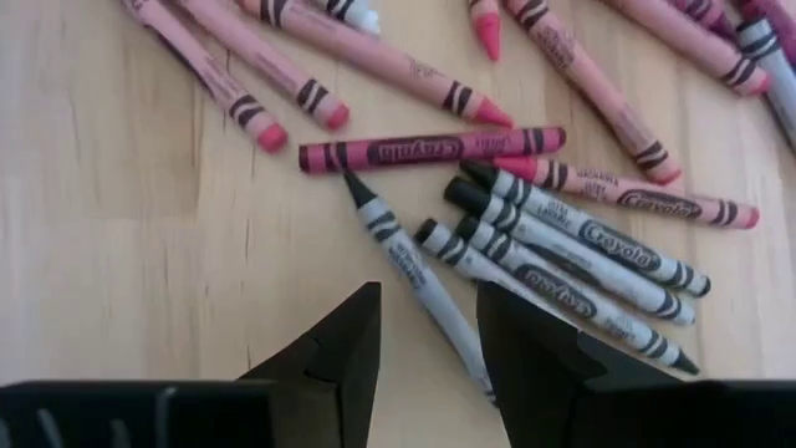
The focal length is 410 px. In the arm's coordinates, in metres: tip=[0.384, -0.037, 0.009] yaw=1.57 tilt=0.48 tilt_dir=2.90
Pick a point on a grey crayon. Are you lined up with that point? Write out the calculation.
Grey crayon: pixel (481, 204)
Going straight down, the gripper lands at: (432, 293)
Error right in the picture ≈ 0.015 m
Error up in the picture ≈ 0.025 m
Picture right, in the arm's axes = (cos(yaw), sin(yaw)) = (cos(1.57), sin(1.57)) = (0.001, 1.000)
Picture up, in the arm's axes = (-sin(yaw), cos(yaw)) = (-1.000, 0.001)
Move = error right · picture right + error up · picture up = 0.015 · (0.001, 1.000) + 0.025 · (-1.000, 0.001) = (-0.025, 0.015) m
Goal = tip + move = (0.384, -0.037) + (-0.025, 0.015) = (0.359, -0.022) m
Length of the move = √((-0.025)² + 0.015²) = 0.029 m
Lined up (within 0.02 m)? 0.029 ≥ 0.02, so no
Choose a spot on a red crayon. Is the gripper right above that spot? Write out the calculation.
Red crayon: pixel (366, 154)
Going straight down, the gripper lands at: (432, 293)
Error right in the picture ≈ -0.019 m
Error up in the picture ≈ 0.039 m
Picture right, in the arm's axes = (cos(yaw), sin(yaw)) = (cos(1.57), sin(1.57)) = (0.001, 1.000)
Picture up, in the arm's axes = (-sin(yaw), cos(yaw)) = (-1.000, 0.001)
Move = error right · picture right + error up · picture up = -0.019 · (0.001, 1.000) + 0.039 · (-1.000, 0.001) = (-0.039, -0.019) m
Goal = tip + move = (0.384, -0.037) + (-0.039, -0.019) = (0.345, -0.056) m
Length of the move = √((-0.039)² + (-0.019)²) = 0.043 m
Lined up (within 0.02 m)? 0.043 ≥ 0.02, so no
